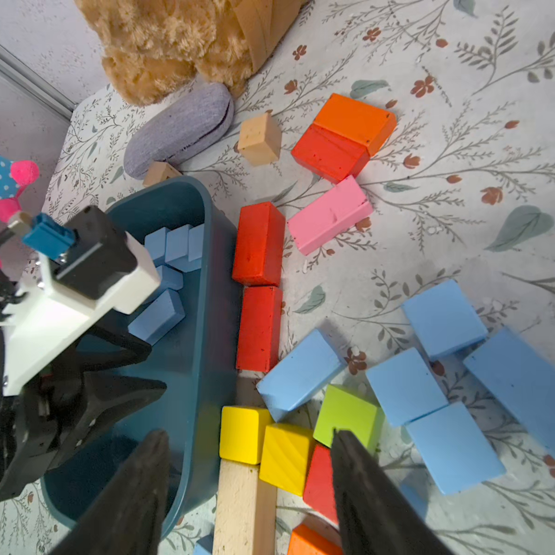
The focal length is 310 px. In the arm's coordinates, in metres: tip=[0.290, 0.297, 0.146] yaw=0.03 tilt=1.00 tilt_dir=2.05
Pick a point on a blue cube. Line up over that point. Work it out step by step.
Blue cube: at (440, 314)
Spot straight below the gripper: (369, 433)
Gap right in the picture ~ 0.053 m
Gap up in the picture ~ 0.056 m
Picture right, in the arm's axes = (cos(yaw), sin(yaw)) = (cos(0.03), sin(0.03)) = (1.000, 0.030)
Picture up, in the arm's axes = (-sin(yaw), cos(yaw)) = (-0.030, 1.000)
Move = gap right * picture right + gap up * picture up = 0.053 * (1.000, 0.030) + 0.056 * (-0.030, 1.000) = (0.051, 0.058) m
Target = tip + move = (0.290, 0.297) + (0.051, 0.058) = (0.341, 0.355) m
Length of the move = sqrt(0.051**2 + 0.058**2) = 0.077 m
Lined up before moving (within 0.02 m)? 0.077 >= 0.02, so no
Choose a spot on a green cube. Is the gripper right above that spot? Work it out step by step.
Green cube: at (347, 412)
Spot straight below the gripper: (369, 433)
Gap right in the picture ~ -0.003 m
Gap up in the picture ~ 0.011 m
Picture right, in the arm's axes = (cos(yaw), sin(yaw)) = (cos(0.03), sin(0.03)) = (1.000, 0.030)
Picture up, in the arm's axes = (-sin(yaw), cos(yaw)) = (-0.030, 1.000)
Move = gap right * picture right + gap up * picture up = -0.003 * (1.000, 0.030) + 0.011 * (-0.030, 1.000) = (-0.003, 0.011) m
Target = tip + move = (0.290, 0.297) + (-0.003, 0.011) = (0.287, 0.308) m
Length of the move = sqrt((-0.003)**2 + 0.011**2) = 0.011 m
Lined up (within 0.02 m)? 0.011 < 0.02, so yes
